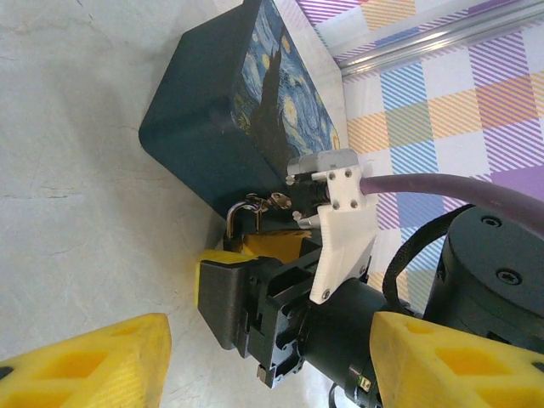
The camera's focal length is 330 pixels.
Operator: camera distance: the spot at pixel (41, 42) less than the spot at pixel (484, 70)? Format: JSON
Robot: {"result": true}
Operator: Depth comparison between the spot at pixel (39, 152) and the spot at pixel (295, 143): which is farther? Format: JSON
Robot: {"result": "spot at pixel (295, 143)"}
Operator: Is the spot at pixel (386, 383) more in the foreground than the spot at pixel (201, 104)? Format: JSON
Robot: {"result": true}
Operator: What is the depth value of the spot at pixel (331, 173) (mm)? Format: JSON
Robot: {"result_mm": 164}
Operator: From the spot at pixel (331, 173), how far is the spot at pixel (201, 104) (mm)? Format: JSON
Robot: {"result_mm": 83}
